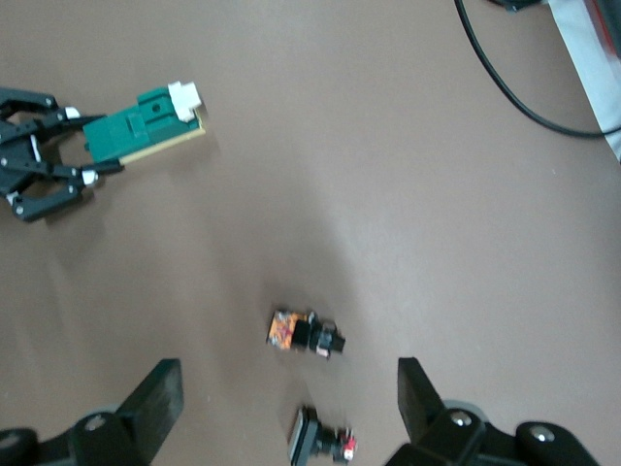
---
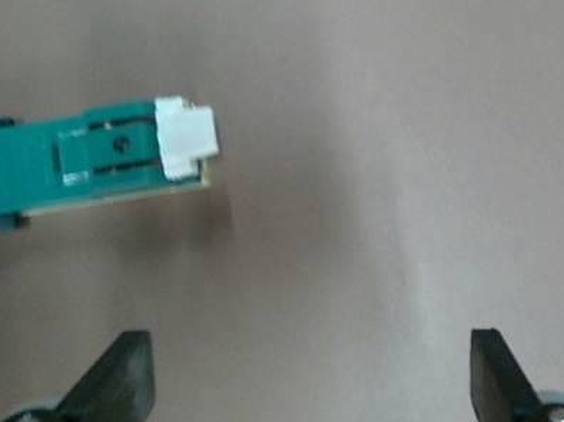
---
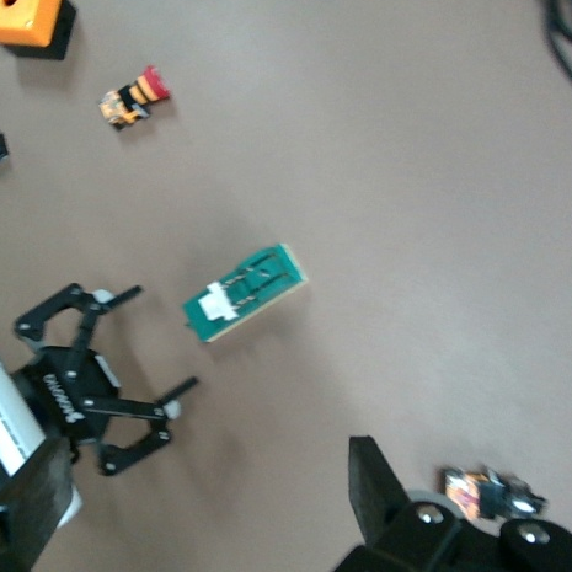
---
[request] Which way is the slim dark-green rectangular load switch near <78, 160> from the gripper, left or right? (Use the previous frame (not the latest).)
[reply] left
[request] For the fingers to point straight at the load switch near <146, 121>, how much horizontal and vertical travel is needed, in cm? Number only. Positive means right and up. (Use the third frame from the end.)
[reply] -15.7, 14.8
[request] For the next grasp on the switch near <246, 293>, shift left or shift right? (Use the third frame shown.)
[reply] right
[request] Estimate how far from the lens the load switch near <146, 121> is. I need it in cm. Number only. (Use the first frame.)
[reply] 37.9
